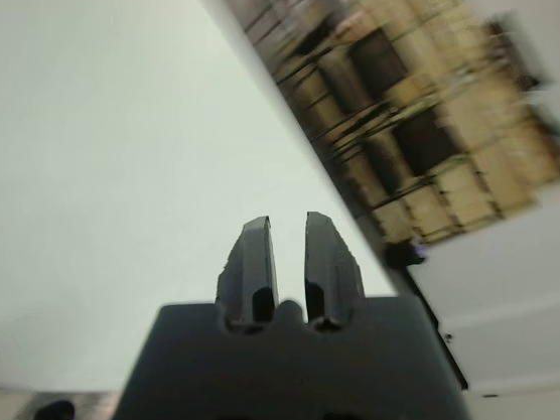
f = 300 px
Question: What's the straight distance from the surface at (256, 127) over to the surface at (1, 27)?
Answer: 0.8 feet

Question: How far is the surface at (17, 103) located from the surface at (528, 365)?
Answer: 9.6 feet

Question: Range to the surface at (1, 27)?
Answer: 0.7 feet

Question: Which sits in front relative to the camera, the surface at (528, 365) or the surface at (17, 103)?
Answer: the surface at (17, 103)

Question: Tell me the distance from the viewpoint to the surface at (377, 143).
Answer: 7.2 feet

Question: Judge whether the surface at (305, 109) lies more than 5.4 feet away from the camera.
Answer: yes

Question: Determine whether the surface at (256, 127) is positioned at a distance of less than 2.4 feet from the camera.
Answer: yes

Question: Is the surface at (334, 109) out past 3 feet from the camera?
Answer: yes

